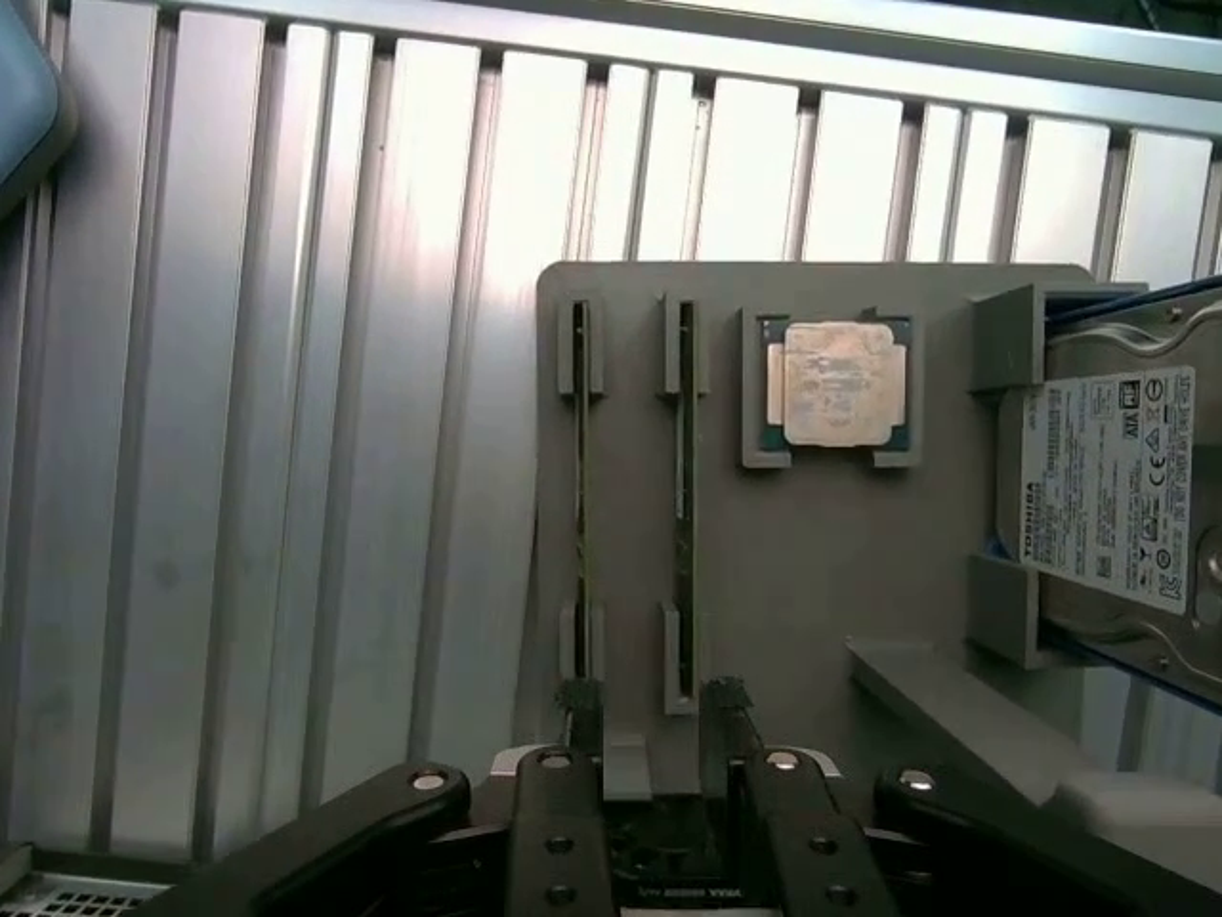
The square silver processor chip width?

A gripper closing on the square silver processor chip needs an opening of about 1.7 inches.

Please compute the straight-line distance between the grey parts tray at 829,545 and the square silver processor chip at 842,363.

Straight-line distance, the grey parts tray at 829,545 to the square silver processor chip at 842,363: 2.6 inches.

I'd like the distance from the camera to the grey parts tray at 829,545.

The distance between the lens and the grey parts tray at 829,545 is 11.0 inches.

